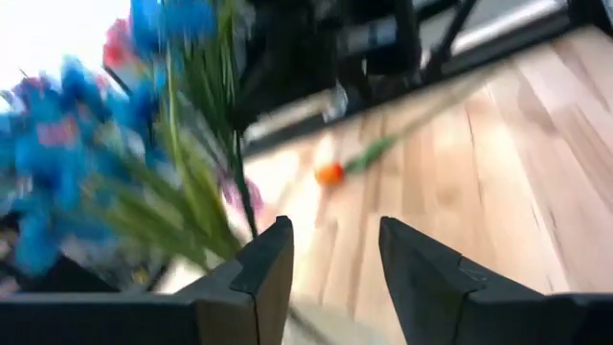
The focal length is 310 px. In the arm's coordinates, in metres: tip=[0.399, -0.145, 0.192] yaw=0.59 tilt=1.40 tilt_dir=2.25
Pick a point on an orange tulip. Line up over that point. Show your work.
Orange tulip: pixel (329, 173)
Spot straight below the gripper: below the image
Error right in the image ≈ -0.062 m
Error up in the image ≈ 0.329 m
Image right, in the arm's axes = (cos(yaw), sin(yaw)) = (cos(0.59), sin(0.59)) = (0.831, 0.556)
Image up, in the arm's axes = (-sin(yaw), cos(yaw)) = (-0.556, 0.831)
Move = error right * image right + error up * image up = -0.062 * (0.831, 0.556) + 0.329 * (-0.556, 0.831) = (-0.234, 0.239) m
Target = tip + move = (0.399, -0.145) + (-0.234, 0.239) = (0.165, 0.094) m
Distance to move = sqrt((-0.234)^2 + 0.239^2) = 0.334 m
Lined up before the move (within 0.02 m)? 0.334 >= 0.02, so no
